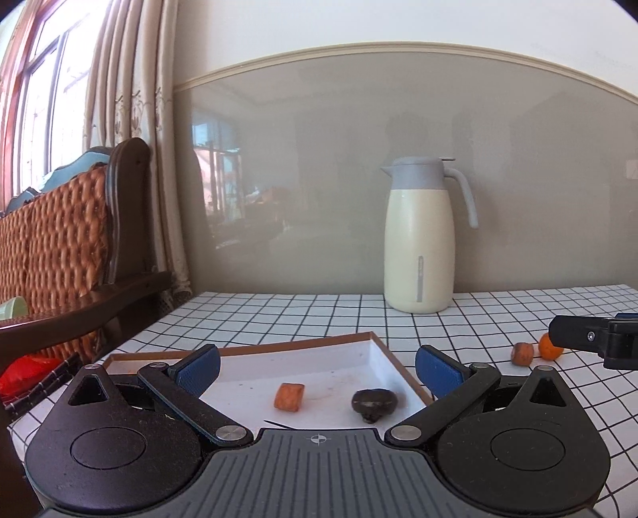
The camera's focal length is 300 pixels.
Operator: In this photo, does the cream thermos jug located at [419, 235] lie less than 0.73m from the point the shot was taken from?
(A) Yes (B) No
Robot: (A)
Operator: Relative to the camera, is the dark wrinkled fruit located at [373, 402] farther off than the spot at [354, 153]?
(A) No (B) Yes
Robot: (A)
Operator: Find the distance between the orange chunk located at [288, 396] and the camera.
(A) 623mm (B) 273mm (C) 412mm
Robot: (B)
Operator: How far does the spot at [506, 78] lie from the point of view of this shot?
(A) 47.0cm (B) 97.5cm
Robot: (A)
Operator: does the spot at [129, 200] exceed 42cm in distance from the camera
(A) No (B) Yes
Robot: (B)
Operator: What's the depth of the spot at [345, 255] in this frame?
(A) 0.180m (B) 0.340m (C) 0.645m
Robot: (C)
